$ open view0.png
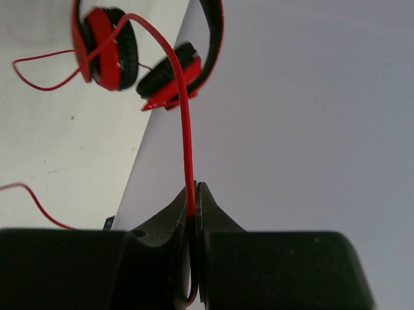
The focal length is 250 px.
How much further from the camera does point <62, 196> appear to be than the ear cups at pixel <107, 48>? 27.5cm.
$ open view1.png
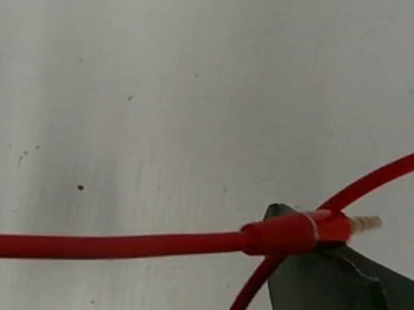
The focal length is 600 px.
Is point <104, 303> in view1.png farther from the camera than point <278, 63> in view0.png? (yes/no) No.
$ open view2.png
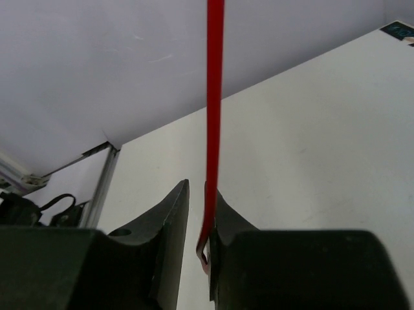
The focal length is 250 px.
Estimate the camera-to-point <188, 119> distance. 62.6cm.
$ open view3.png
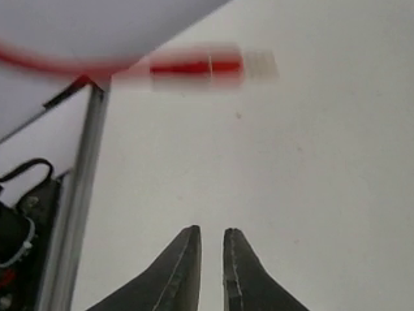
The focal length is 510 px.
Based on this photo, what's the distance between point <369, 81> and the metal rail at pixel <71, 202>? 38.3cm.
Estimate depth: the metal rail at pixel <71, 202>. 63.6cm.
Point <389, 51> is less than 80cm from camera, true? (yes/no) Yes.
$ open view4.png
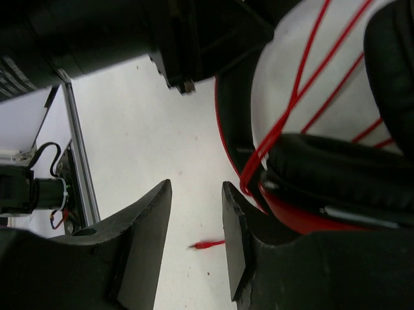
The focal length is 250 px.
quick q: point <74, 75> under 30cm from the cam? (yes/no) Yes.
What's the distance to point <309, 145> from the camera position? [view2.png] 40.0cm.
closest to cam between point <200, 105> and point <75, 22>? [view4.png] Point <75, 22>.
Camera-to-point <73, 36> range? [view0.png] 26.2cm.
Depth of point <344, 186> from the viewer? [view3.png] 39.1cm.
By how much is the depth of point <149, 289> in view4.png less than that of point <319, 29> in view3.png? 44.7cm.
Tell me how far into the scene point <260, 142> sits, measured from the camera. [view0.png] 54.8cm.
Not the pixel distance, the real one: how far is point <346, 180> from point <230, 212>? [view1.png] 6.4cm.
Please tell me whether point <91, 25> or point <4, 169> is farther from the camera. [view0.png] Point <4, 169>.
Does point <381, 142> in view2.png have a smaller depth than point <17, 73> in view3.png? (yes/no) Yes.
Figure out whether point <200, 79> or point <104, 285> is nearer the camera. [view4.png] Point <104, 285>.
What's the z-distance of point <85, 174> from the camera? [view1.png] 27.2cm.
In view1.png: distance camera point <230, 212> 29.3cm.
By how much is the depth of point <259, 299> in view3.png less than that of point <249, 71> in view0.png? 46.1cm.
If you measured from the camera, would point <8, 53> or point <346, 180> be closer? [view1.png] Point <8, 53>.
